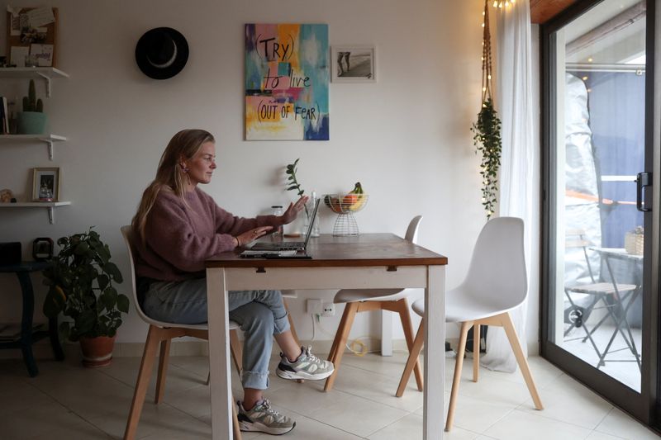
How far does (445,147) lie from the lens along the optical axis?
3160 mm

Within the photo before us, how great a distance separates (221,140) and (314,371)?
161 cm

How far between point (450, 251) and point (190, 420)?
1.80 m

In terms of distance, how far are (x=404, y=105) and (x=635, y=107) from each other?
1.28m

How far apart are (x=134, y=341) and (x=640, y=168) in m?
2.90

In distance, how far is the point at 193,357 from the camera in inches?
123

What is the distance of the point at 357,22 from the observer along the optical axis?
10.2ft

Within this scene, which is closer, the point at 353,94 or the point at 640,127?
the point at 640,127

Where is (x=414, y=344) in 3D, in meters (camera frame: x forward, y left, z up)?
(2.35, -0.38, -0.57)

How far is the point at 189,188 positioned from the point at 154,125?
1.13m

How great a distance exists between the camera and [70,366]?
9.75ft

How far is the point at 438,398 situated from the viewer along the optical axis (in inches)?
69.6

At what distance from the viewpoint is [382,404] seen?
2379 millimetres

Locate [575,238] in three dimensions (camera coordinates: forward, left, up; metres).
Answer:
(2.74, -1.31, -0.10)

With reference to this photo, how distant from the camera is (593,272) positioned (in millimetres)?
2578

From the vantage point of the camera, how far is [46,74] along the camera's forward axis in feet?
9.98

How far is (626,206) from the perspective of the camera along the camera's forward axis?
2314mm

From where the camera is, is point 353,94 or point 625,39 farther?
point 353,94

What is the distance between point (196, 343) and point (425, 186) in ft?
5.62

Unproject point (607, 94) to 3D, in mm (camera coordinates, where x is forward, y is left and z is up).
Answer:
(2453, -1328, 602)
